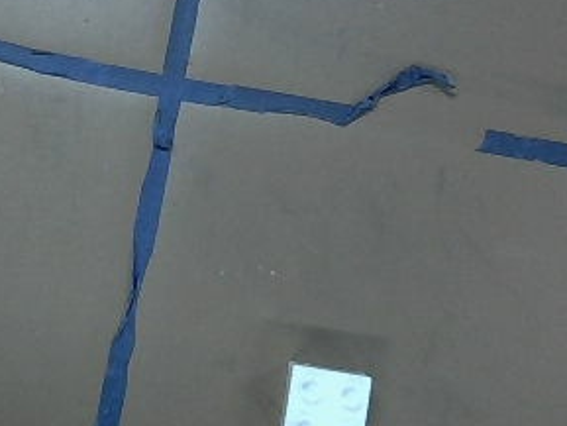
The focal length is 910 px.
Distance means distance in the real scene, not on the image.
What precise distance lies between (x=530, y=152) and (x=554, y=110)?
0.068 feet

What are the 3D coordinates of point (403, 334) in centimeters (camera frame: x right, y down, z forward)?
(5.0, 5.1, 38.9)

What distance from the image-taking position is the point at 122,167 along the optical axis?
386mm

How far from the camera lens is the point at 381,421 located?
1.263ft

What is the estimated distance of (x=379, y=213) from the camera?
15.46 inches

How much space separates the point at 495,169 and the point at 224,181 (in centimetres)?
11.5

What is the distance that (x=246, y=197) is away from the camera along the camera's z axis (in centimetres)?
38.9

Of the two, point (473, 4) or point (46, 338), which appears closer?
point (46, 338)

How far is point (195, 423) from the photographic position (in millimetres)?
379

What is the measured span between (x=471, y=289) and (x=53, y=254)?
17.8 cm

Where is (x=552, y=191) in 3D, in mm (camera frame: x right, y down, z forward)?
(113, -9, 399)

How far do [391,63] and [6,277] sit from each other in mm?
189

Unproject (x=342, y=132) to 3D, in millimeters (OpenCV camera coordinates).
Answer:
(25, -35, 394)

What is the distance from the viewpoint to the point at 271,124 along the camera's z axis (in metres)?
0.392

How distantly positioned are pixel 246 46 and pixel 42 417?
181 mm

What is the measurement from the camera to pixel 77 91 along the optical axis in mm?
388

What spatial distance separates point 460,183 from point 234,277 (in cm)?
10.4

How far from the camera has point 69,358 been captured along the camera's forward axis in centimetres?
37.8

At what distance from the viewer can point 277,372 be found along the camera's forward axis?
15.10 inches
